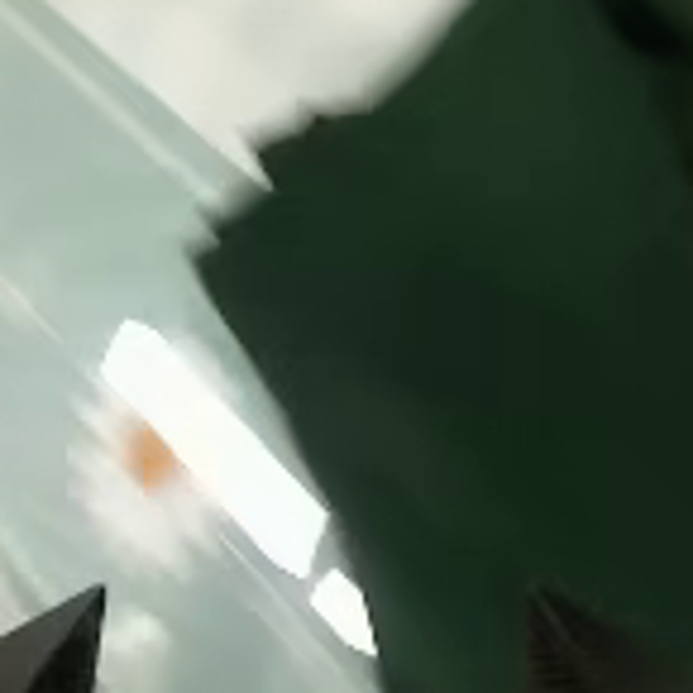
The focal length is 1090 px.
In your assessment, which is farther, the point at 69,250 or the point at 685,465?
the point at 69,250

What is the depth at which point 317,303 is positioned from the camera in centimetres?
40.9

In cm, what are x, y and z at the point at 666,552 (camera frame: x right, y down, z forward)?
(9.6, 6.2, 33.0)

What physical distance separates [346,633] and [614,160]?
0.679 ft

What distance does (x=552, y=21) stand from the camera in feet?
1.134

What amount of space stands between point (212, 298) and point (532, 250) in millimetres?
156

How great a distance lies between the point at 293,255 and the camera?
16.43 inches

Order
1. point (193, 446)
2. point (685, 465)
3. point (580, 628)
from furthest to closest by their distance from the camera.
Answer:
point (193, 446)
point (685, 465)
point (580, 628)

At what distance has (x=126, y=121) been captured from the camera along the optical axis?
50.0 centimetres

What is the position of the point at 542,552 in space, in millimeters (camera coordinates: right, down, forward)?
(64, 67, 356)

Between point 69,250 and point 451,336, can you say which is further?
point 69,250

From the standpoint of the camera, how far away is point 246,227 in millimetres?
443

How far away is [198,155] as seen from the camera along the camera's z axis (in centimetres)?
46.8

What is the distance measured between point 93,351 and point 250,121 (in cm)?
15.0

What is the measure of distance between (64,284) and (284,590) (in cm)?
19.7

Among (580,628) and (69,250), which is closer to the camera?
(580,628)

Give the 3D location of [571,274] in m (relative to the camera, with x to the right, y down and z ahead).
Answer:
(0.070, -0.022, 0.345)

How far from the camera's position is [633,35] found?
33.4cm

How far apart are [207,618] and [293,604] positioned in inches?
2.29

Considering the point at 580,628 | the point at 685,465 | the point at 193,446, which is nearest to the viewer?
the point at 580,628

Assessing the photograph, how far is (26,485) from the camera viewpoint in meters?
0.572

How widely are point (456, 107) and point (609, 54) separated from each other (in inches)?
2.12

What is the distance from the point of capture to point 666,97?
0.328 m
